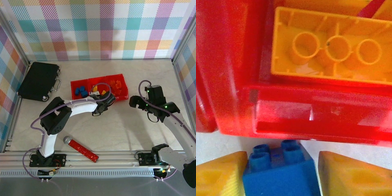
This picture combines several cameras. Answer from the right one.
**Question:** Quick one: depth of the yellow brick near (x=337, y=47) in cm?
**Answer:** 8.4 cm

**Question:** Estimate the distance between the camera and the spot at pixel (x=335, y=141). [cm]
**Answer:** 7.1 cm

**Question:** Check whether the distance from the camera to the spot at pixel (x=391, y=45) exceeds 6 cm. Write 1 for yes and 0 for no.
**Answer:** 1

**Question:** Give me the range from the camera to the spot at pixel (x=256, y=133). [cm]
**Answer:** 6.4 cm

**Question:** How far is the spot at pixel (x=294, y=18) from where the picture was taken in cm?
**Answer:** 8.0 cm

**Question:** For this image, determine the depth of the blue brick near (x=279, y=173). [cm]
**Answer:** 7.1 cm

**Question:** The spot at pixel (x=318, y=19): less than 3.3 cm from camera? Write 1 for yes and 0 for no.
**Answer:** 0

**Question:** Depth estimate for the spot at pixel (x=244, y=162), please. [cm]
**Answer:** 8.0 cm

